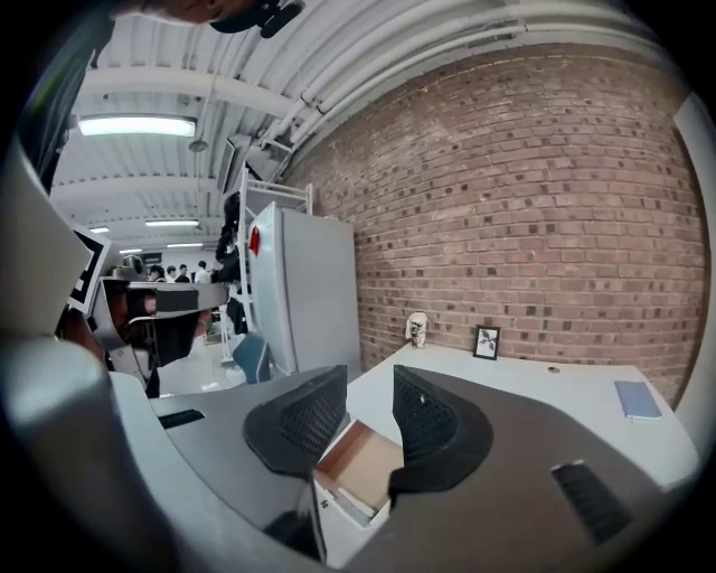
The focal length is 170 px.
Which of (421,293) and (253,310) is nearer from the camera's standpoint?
(421,293)

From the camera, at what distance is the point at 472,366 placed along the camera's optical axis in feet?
1.974

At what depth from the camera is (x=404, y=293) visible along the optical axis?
952mm

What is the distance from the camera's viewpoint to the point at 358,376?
1.124m

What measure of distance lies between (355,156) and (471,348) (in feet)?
4.800

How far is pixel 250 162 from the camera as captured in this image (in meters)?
1.449

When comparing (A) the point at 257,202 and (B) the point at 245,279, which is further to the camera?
(A) the point at 257,202

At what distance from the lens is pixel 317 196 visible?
1444 mm

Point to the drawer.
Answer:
(358, 461)

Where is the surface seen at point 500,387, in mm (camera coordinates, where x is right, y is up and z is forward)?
(474, -366, 439)

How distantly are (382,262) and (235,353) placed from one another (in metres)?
1.161

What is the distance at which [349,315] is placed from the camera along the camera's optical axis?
3.488ft

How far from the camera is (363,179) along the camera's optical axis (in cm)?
107.0

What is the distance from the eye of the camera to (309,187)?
1361mm

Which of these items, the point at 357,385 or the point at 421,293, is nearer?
the point at 357,385

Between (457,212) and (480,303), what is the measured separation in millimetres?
446

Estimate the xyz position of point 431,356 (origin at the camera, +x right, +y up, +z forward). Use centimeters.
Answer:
(31.5, -34.8, 73.8)

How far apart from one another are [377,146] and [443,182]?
1.879 feet
